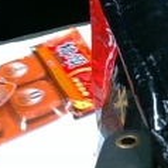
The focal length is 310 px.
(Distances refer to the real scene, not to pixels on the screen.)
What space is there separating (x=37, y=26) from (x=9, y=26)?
4.26 inches

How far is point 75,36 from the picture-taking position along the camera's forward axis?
57.5 centimetres

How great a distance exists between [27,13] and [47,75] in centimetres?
84.5

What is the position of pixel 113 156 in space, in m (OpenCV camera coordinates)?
(0.007, 0.016, 0.068)

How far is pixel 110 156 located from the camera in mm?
68

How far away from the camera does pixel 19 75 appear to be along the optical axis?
500mm

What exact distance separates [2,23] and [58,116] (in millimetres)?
903

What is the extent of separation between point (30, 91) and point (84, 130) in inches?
3.95

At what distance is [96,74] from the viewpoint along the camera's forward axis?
0.589ft

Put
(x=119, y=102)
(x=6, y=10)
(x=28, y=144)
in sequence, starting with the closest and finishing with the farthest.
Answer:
(x=119, y=102) → (x=28, y=144) → (x=6, y=10)

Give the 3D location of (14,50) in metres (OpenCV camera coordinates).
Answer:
(-0.115, -0.060, 0.579)

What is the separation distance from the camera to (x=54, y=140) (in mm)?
429

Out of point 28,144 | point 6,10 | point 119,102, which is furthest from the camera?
point 6,10

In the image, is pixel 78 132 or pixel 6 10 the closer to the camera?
pixel 78 132

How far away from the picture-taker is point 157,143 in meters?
0.065

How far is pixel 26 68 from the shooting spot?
512 millimetres

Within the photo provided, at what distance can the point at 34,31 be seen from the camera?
1.345m

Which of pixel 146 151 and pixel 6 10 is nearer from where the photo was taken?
pixel 146 151

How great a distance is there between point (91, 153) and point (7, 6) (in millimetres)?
964

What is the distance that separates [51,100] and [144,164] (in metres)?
0.398

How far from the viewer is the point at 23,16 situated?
1288 millimetres

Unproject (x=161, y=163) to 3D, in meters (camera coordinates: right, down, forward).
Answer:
(0.016, 0.017, 0.064)
